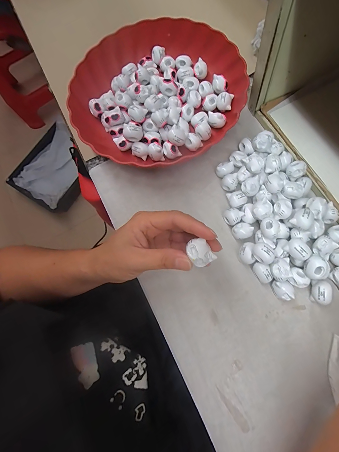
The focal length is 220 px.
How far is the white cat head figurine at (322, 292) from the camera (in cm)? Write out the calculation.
Endpoints: (322, 279), (322, 305)
Actual size ~ 2.9 cm
Apparent size = 305 - 279 = 26 px
Depth = focal length * actual size / apparent size = 220 * 2.9 / 26 = 24.5 cm
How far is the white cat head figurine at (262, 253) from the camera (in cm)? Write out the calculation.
Endpoints: (263, 242), (263, 264)
Actual size ~ 2.4 cm
Apparent size = 264 - 242 = 22 px
Depth = focal length * actual size / apparent size = 220 * 2.4 / 22 = 24.0 cm
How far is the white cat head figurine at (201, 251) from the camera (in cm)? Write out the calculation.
Endpoints: (190, 240), (207, 265)
Actual size ~ 2.7 cm
Apparent size = sqrt((207 - 190)**2 + (265 - 240)**2) = 30 px
Depth = focal length * actual size / apparent size = 220 * 2.7 / 30 = 19.8 cm
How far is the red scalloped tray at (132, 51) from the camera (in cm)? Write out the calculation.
Endpoints: (69, 89), (248, 89)
Actual size ~ 26.5 cm
Apparent size = 248 - 69 = 179 px
Depth = focal length * actual size / apparent size = 220 * 26.5 / 179 = 32.6 cm
